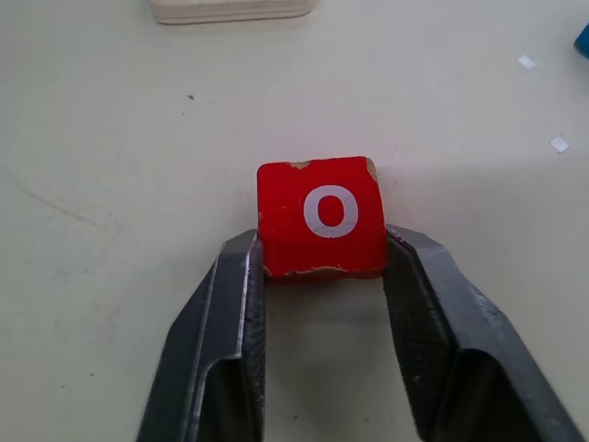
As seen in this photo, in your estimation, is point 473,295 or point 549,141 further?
point 549,141

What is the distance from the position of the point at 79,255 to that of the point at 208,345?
7.0cm

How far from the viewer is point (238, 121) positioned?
128 mm

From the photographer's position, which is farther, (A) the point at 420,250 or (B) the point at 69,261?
(B) the point at 69,261

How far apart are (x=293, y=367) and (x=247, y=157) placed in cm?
6.5

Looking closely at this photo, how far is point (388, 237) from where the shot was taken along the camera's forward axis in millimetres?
92

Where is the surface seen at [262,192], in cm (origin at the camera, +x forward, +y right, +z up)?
(9.9, -0.8, 0.7)

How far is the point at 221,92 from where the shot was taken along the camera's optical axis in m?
0.134

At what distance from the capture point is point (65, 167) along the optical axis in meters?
0.122

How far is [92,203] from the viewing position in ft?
0.383

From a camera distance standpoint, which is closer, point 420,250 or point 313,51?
point 420,250

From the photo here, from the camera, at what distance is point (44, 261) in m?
0.110

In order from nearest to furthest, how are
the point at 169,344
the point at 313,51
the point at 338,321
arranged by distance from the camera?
the point at 169,344 → the point at 338,321 → the point at 313,51

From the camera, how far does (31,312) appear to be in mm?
105

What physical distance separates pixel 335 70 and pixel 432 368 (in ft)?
0.352

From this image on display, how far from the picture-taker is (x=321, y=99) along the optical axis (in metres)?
0.132

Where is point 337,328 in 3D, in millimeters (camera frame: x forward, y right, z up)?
(100, 11, -28)

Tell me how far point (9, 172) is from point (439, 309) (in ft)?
0.441

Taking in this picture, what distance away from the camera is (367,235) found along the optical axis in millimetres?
93

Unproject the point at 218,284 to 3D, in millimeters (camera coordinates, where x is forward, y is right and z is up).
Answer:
(72, -14, -12)

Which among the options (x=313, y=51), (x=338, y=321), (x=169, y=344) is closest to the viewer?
(x=169, y=344)

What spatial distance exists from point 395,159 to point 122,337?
96mm

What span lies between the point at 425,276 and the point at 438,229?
45 millimetres
